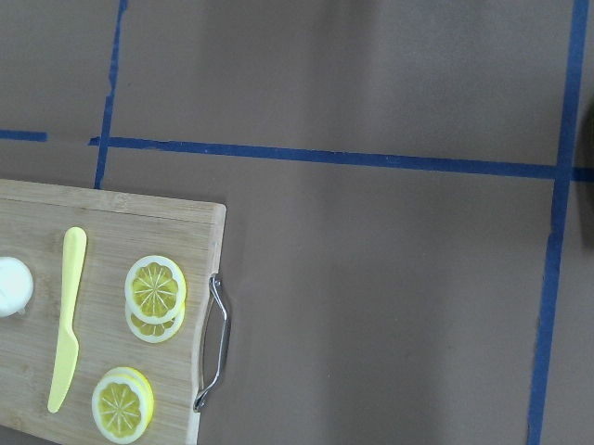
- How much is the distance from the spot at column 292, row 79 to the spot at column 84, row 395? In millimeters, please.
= 342
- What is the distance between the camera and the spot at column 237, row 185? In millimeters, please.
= 380
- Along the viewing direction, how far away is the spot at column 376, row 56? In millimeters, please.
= 352
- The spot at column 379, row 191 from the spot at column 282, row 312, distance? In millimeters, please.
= 129
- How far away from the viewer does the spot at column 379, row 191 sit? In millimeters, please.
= 346
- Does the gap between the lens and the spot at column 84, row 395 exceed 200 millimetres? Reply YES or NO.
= YES.
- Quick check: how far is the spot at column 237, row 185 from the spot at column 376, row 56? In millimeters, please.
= 160
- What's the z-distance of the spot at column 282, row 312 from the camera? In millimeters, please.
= 363
